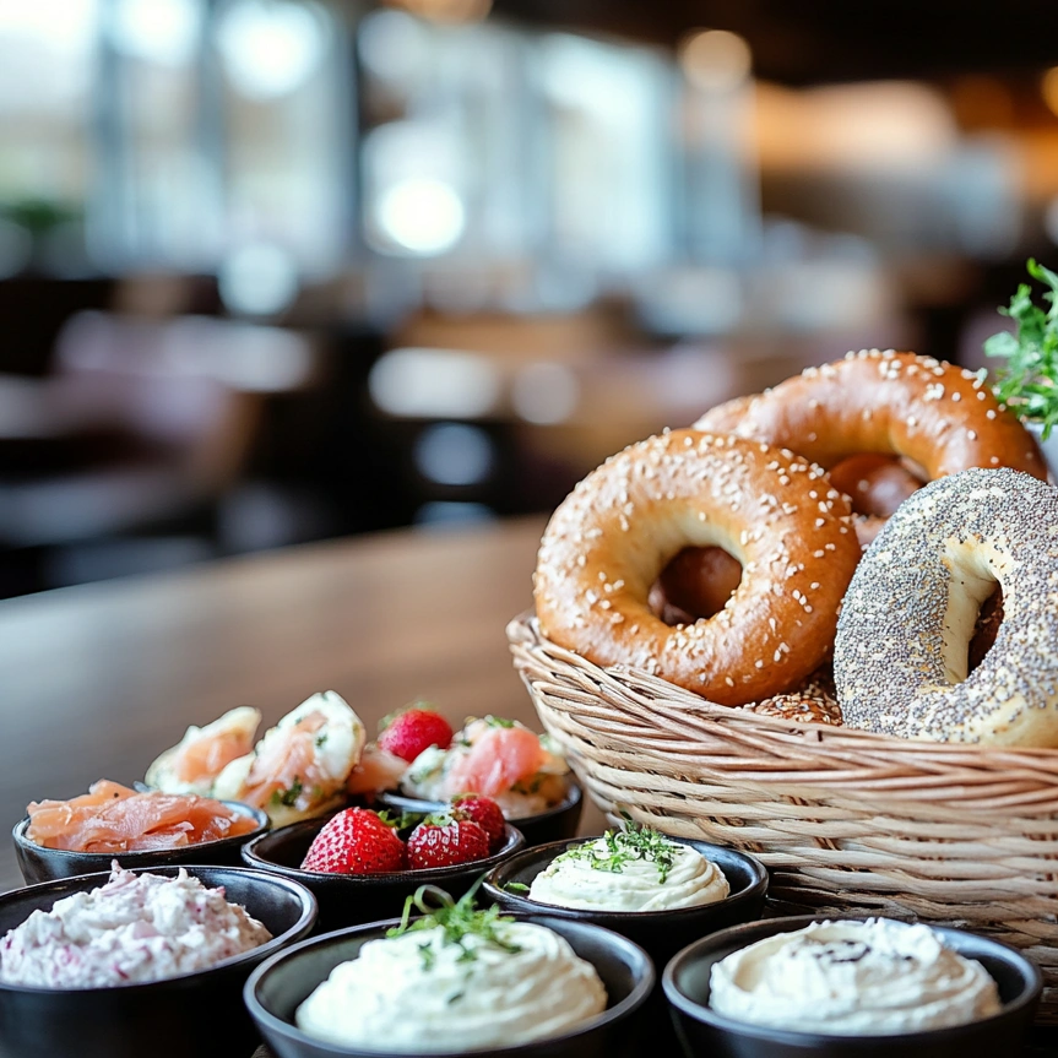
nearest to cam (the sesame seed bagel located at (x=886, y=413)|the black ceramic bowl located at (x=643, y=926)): The black ceramic bowl.
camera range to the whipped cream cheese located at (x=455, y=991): 0.573 meters.
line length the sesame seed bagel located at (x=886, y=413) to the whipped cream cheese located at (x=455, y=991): 0.311 meters.
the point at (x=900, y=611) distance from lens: 0.698 meters.
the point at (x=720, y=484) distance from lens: 0.778 meters.
